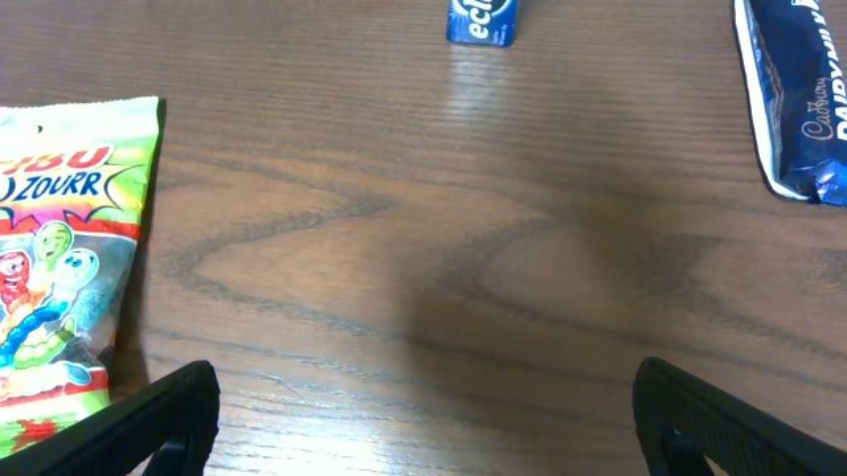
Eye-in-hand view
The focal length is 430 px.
The up/down move of the end effector in its own frame that lines it up with the candy packet at pixel (77, 147) is 1.9 cm up.
The arm brings its fingertips to the dark blue chocolate bar wrapper at pixel (789, 57) by translating the gripper 18.3 cm to the right, 6.4 cm up and 15.9 cm forward.
To line the gripper up with the candy packet at pixel (77, 147), it needs to move 18.9 cm to the left.
